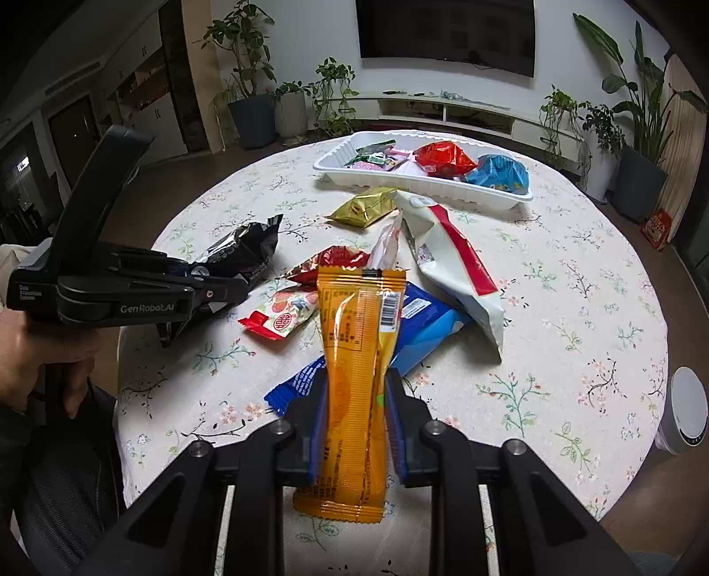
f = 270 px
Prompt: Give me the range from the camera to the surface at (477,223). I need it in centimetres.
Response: Approx. 25.9 cm.

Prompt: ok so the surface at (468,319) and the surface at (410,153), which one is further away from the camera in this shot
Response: The surface at (410,153).

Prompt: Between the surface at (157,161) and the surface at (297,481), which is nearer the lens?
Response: The surface at (297,481).

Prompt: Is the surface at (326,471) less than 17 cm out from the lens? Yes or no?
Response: Yes.

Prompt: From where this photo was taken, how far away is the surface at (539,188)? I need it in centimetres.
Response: Approx. 32.3 cm.

